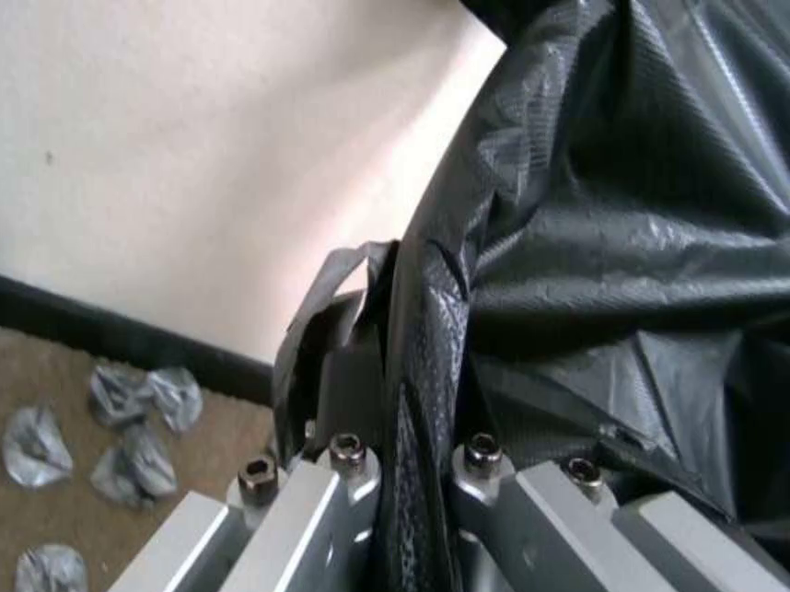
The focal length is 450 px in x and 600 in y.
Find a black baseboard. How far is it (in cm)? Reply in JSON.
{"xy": [15, 305], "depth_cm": 41.0}
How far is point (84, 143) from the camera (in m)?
0.332
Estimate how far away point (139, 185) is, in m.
0.358
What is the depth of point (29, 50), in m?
0.288
